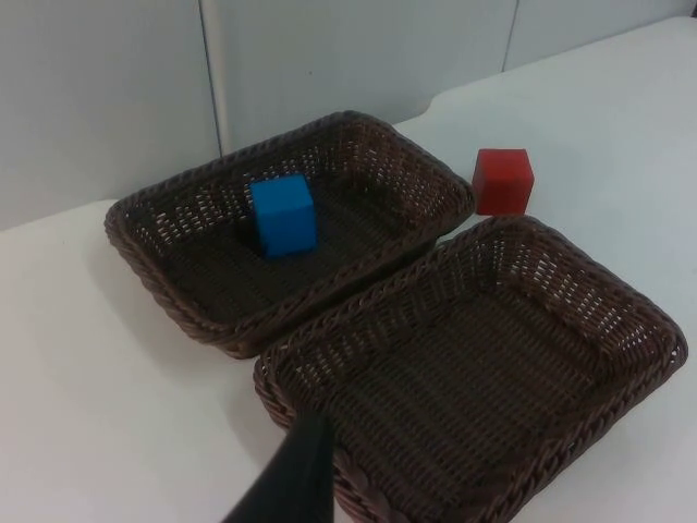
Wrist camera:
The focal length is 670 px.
<question>Which way do you tap the blue cube at (281, 201), left or right in this view, to open the gap between it and the red cube at (502, 182)?</question>
<answer>left</answer>
<question>If a robot asked for the item further right, in the camera's view, chose wrongly, which did it take, the red cube at (502, 182) or the blue cube at (281, 201)?</question>
<answer>the blue cube</answer>
<question>If this photo were printed mirror-reversed across a two-page spread, which page would the basket at (463, 378) be on, right or left?</question>
<answer>left</answer>
